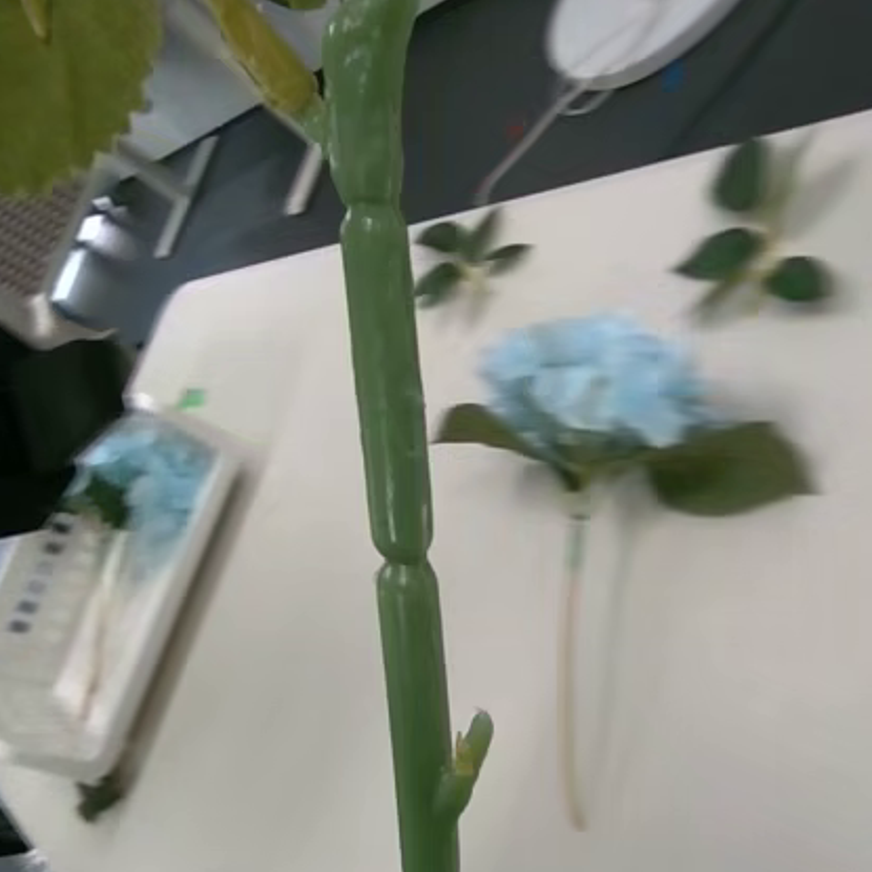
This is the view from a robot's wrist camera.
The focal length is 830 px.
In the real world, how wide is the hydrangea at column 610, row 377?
6.6 centimetres.
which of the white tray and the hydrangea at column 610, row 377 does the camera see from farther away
The white tray.
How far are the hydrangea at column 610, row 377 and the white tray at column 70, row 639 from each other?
79.8 centimetres.
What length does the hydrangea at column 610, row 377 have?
12.0 centimetres.
